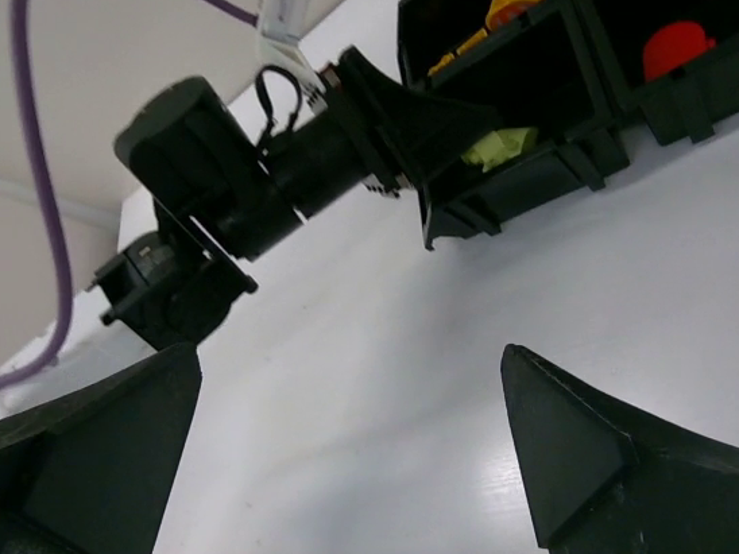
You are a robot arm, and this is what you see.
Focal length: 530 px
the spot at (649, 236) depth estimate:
37 centimeters.
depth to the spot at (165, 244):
34 centimeters.
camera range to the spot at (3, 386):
31 centimeters.
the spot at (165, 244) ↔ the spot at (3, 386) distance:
12 centimeters.
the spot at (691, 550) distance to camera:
6 centimeters.
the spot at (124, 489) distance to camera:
10 centimeters.
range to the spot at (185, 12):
71 centimeters.
